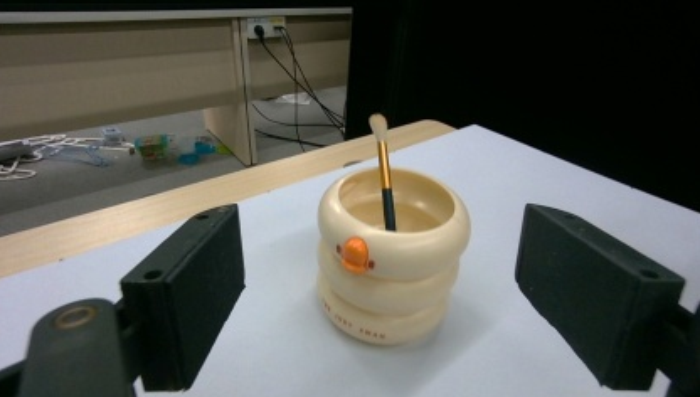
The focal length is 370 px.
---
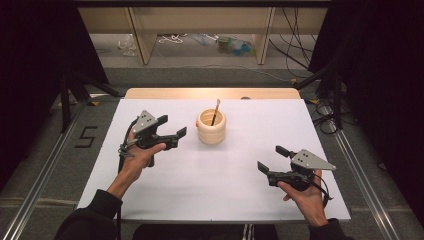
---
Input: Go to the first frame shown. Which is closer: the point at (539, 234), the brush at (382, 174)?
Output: point at (539, 234)
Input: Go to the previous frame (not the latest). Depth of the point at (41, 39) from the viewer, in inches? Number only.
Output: 44.8
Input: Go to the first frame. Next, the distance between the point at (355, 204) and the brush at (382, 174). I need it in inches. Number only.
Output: 1.4
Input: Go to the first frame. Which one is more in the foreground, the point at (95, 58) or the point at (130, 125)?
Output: point at (95, 58)
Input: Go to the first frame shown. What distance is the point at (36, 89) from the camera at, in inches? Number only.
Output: 47.0
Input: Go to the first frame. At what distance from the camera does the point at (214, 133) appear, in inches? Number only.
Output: 81.6
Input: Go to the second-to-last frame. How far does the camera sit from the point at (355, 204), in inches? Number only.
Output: 11.4
